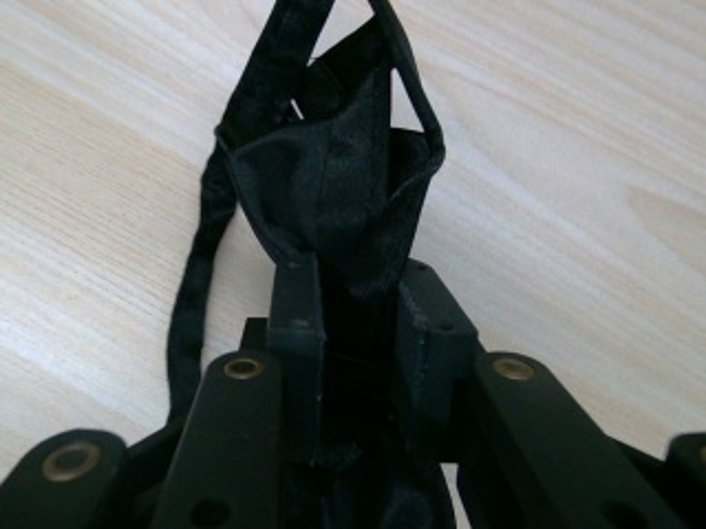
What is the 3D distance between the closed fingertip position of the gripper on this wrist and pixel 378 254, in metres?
0.021

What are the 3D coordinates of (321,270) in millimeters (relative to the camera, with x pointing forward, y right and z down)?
(103, -7, 1)

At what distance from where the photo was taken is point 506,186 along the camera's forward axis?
168 millimetres

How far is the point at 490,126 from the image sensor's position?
0.557ft

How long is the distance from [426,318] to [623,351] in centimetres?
11.7

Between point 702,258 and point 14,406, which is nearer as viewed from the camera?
point 14,406

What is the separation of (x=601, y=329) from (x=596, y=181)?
0.050m

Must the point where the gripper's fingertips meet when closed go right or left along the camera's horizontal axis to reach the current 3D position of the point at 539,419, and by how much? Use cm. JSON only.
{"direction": "right", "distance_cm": 2.5}

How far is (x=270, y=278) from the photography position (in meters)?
0.155

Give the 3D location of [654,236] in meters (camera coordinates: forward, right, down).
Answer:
(0.172, 0.102, -0.009)

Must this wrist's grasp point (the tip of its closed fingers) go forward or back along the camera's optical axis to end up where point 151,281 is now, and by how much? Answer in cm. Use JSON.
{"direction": "forward", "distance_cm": 3.8}

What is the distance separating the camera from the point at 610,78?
17.6 cm

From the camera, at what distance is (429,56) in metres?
0.170

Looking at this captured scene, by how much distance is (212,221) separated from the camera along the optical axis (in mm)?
154

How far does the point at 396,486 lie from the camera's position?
0.288ft

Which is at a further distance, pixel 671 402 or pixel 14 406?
pixel 671 402

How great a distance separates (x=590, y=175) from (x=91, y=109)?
17.2 centimetres

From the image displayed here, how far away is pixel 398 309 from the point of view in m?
0.092

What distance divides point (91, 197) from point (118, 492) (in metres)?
0.124

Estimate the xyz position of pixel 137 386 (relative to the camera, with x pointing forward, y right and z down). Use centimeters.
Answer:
(14.7, -6.9, 3.9)

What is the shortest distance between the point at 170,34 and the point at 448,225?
0.381 ft

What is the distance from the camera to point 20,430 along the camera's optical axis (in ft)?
0.464

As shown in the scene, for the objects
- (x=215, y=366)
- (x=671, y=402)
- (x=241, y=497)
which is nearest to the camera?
(x=241, y=497)

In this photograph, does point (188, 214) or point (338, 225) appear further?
point (188, 214)

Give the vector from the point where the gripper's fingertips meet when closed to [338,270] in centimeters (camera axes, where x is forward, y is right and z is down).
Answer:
(-1.2, -0.1, -0.5)

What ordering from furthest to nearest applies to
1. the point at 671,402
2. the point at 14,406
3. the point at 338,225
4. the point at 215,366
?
the point at 671,402 > the point at 14,406 > the point at 338,225 > the point at 215,366

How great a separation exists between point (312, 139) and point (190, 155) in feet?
0.258
